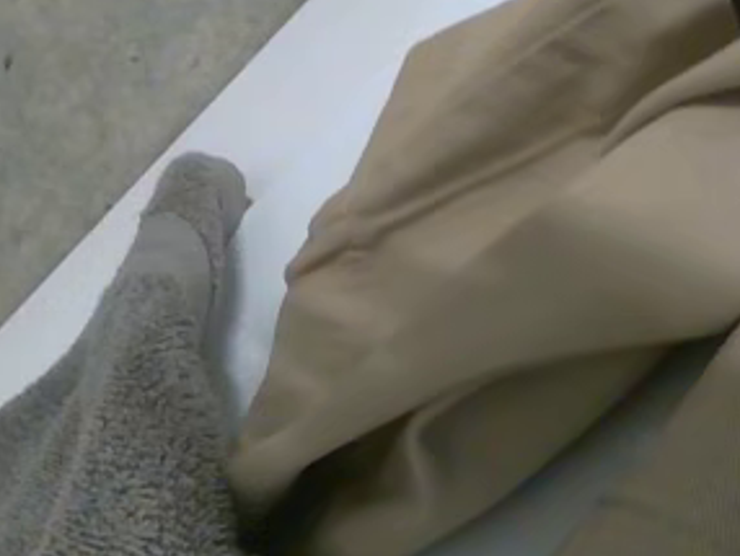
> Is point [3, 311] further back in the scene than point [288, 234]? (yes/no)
Yes
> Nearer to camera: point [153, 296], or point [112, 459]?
Point [112, 459]
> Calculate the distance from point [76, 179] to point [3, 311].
Approximately 86 millimetres
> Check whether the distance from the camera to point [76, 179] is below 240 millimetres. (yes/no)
No
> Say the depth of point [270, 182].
Approximately 436 millimetres
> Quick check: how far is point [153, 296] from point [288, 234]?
Approximately 98 millimetres
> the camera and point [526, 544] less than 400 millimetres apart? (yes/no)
Yes
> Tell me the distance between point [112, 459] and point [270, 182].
Approximately 213 millimetres
